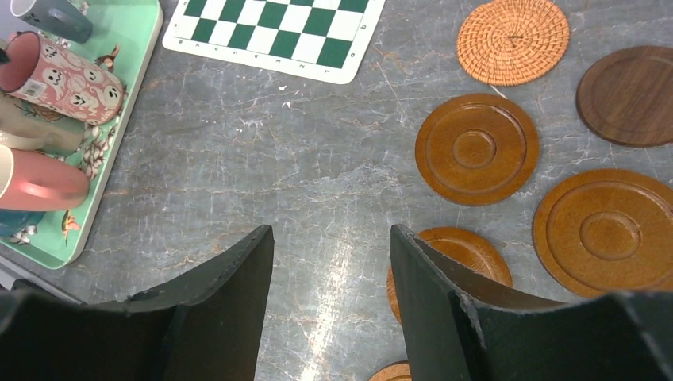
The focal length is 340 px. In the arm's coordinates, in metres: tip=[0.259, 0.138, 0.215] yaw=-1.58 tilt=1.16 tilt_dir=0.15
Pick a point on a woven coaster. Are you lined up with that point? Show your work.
Woven coaster: at (515, 31)
Spot straight below the gripper: (409, 256)
Gap right in the picture ≈ 0.118 m
Gap up in the picture ≈ 0.213 m
Picture right, in the arm's axes = (cos(yaw), sin(yaw)) = (cos(-1.58), sin(-1.58)) = (-0.009, -1.000)
Picture up, in the arm's axes = (-sin(yaw), cos(yaw)) = (1.000, -0.009)
Move = gap right · picture right + gap up · picture up = 0.118 · (-0.009, -1.000) + 0.213 · (1.000, -0.009) = (0.212, -0.120) m
Target = tip + move = (0.259, 0.138) + (0.212, -0.120) = (0.471, 0.018) m
Distance to move = √(0.212² + (-0.120)²) = 0.244 m
Lined up (within 0.02 m)? 0.244 ≥ 0.02, so no
